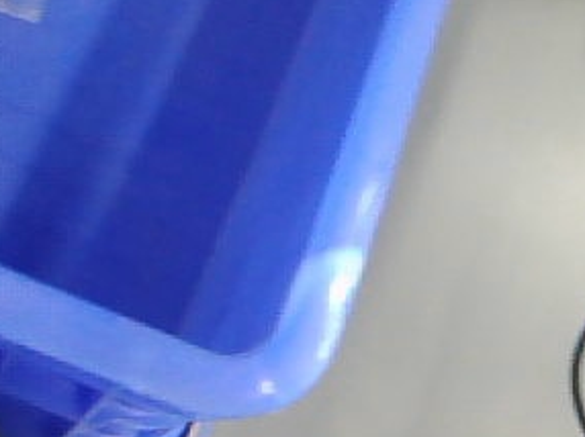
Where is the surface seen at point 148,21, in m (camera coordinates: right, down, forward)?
(-0.064, -0.087, 0.451)

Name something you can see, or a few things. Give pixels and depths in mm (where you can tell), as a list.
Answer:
- black cable (577,370)
- plain grey floor (518,201): 1311 mm

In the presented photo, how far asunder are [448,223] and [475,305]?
110 mm

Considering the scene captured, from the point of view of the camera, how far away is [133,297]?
15.84 inches

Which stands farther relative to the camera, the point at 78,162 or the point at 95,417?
the point at 78,162

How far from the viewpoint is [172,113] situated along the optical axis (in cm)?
43.8

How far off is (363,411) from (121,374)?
0.95m

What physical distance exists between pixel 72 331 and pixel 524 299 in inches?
42.85

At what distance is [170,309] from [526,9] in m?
1.15

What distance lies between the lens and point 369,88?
0.28 m

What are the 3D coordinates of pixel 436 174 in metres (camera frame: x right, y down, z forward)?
(0.186, -0.057, 1.295)

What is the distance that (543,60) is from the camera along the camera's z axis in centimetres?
141.0

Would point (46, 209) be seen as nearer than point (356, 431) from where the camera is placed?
Yes

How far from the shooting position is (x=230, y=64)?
456 mm

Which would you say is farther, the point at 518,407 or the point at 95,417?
the point at 518,407

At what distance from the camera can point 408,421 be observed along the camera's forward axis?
1.16 meters

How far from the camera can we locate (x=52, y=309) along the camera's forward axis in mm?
225

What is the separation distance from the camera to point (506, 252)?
1277 millimetres
